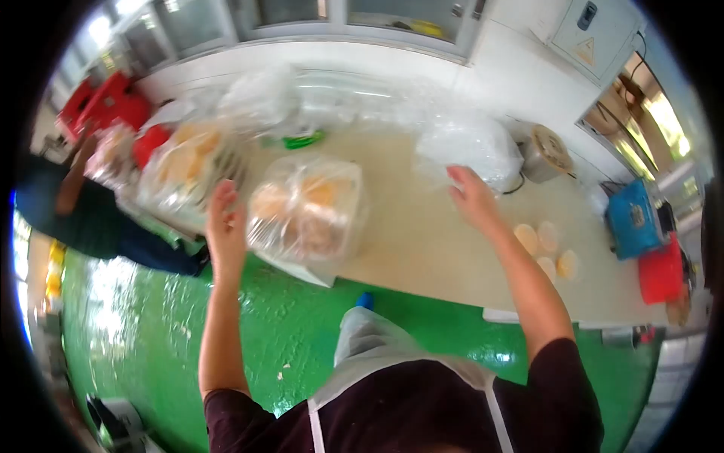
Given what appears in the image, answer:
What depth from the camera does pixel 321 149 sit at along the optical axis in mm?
639

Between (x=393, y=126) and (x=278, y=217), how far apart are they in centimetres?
39.7

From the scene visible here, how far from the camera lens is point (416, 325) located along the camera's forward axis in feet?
3.858

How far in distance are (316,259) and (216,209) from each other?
0.806ft

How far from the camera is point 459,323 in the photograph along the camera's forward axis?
1182 mm

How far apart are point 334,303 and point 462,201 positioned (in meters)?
1.091

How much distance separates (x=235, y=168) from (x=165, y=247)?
141.6 cm

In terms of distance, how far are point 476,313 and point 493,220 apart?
111.7 centimetres

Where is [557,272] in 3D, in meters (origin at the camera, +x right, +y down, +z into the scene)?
(0.596, 0.113, 0.539)

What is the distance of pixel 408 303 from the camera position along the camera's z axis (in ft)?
3.841

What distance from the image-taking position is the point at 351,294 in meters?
1.347

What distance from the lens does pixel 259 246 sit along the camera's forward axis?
0.450 metres

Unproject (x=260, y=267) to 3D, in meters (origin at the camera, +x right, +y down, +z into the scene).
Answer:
(-0.657, 0.190, 1.298)

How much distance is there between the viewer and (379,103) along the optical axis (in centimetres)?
57.0

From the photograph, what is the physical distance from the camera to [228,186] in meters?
0.308

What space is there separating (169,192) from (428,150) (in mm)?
671

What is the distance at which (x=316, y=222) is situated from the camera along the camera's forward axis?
431mm

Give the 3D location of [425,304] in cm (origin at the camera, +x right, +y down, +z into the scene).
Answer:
(30.8, 36.2, 116.9)
